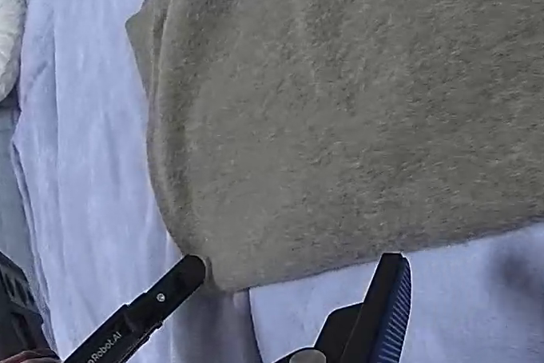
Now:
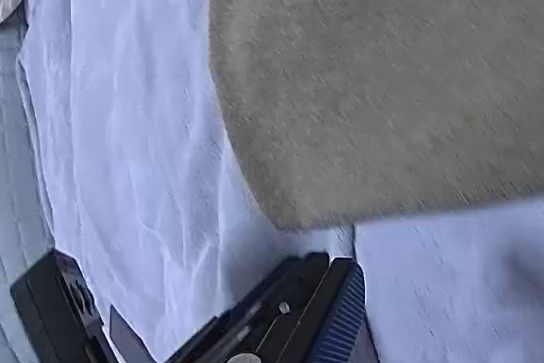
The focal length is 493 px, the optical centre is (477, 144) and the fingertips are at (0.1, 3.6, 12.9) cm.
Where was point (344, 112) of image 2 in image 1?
[226, 208]
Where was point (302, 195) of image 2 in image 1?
[213, 269]
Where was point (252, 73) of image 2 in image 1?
[172, 181]
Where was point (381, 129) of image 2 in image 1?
[243, 220]
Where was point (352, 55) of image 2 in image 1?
[225, 168]
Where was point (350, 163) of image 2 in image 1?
[232, 244]
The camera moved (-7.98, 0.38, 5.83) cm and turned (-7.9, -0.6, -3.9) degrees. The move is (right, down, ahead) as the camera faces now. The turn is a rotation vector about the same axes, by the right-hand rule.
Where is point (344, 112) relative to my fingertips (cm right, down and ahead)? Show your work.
In image 1: (226, 208)
Lens distortion: too large to triangulate
Estimated depth ~ 17.2 cm
Right of the camera = (x - centre x) * depth / focal length = (344 - 477) * 17.2 / 493 = -4.6 cm
Down from the camera = (y - centre y) * depth / focal length = (112 - 144) * 17.2 / 493 = -1.1 cm
From the fingertips = (right, down, depth) - fingertips = (-4.6, -1.1, 17.2) - (0.1, 3.6, 12.9) = (-4.7, -4.7, 4.3) cm
Between the fingers? no
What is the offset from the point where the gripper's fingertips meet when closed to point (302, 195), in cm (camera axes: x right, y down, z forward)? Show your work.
In image 1: (213, 269)
Lens distortion: too large to triangulate
Estimated depth ~ 19.1 cm
Right of the camera ~ -7.1 cm
Down from the camera ~ 2.1 cm
From the fingertips = (right, down, depth) - fingertips = (-7.1, 2.1, 19.1) - (0.1, 3.6, 12.9) = (-7.2, -1.5, 6.2) cm
Between the fingers? no
